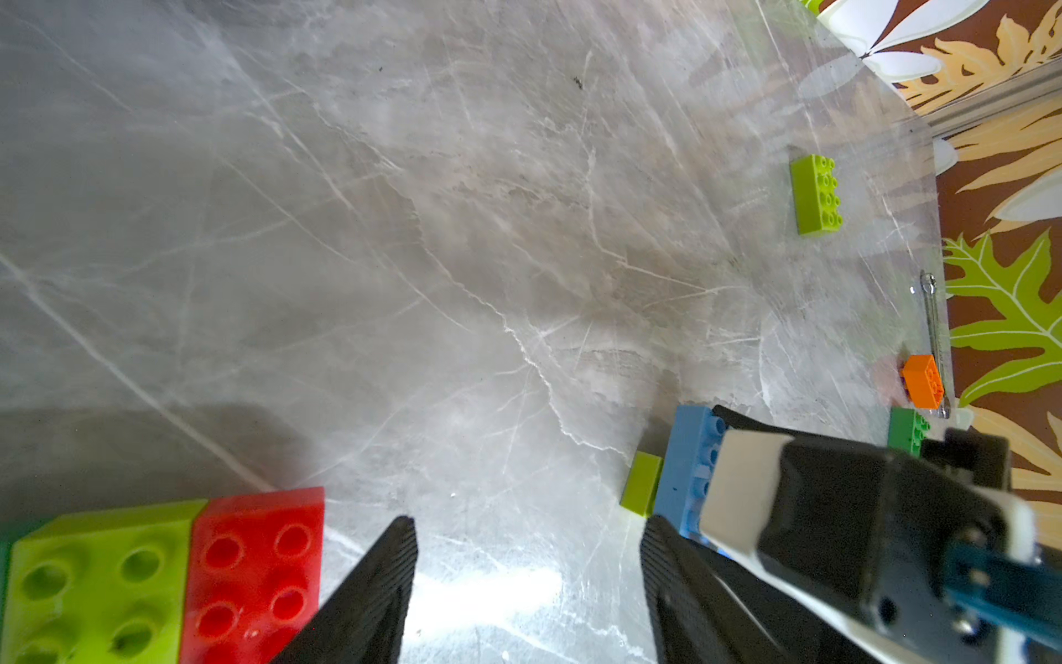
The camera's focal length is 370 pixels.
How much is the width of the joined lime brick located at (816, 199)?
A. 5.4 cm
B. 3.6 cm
B
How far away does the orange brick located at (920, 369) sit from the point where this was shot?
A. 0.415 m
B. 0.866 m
A
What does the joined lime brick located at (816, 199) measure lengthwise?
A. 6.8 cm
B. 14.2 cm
A
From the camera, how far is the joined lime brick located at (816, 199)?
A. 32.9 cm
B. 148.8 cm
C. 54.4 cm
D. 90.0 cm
A
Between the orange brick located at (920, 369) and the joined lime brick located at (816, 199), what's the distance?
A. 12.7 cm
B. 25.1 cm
B
